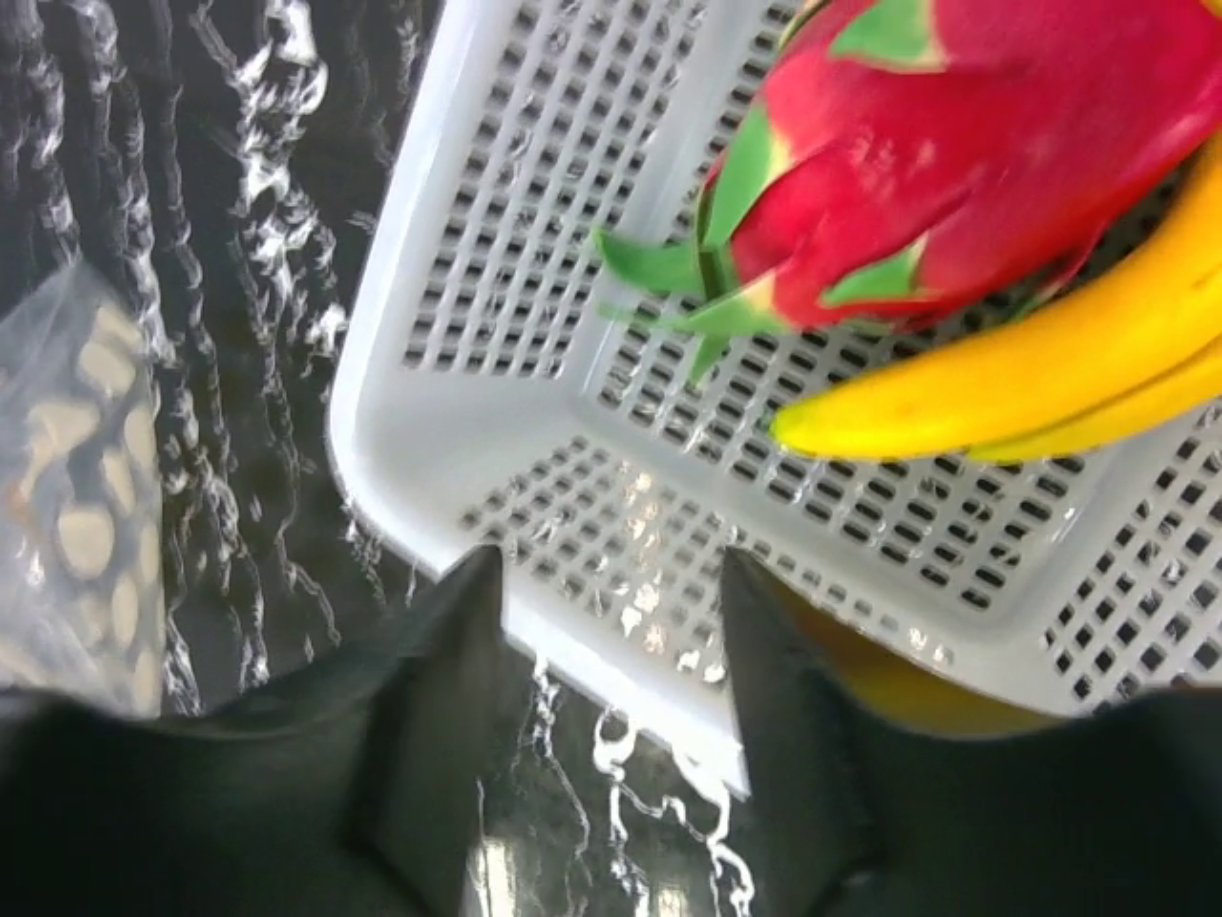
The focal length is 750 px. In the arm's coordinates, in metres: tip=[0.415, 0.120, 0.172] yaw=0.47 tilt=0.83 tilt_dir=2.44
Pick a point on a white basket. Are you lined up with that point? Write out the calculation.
White basket: at (499, 415)
Spot straight below the gripper: (774, 470)
Error right in the picture: about -0.092 m
Error up in the picture: about 0.023 m
Picture right, in the arm's axes = (cos(yaw), sin(yaw)) = (cos(0.47), sin(0.47)) = (0.892, 0.453)
Picture up, in the arm's axes = (-sin(yaw), cos(yaw)) = (-0.453, 0.892)
Move = error right * picture right + error up * picture up = -0.092 * (0.892, 0.453) + 0.023 * (-0.453, 0.892) = (-0.092, -0.021) m
Goal = tip + move = (0.415, 0.120) + (-0.092, -0.021) = (0.323, 0.099) m
Distance to move = sqrt((-0.092)^2 + (-0.021)^2) = 0.094 m
Lined up (within 0.02 m)? 0.094 >= 0.02, so no
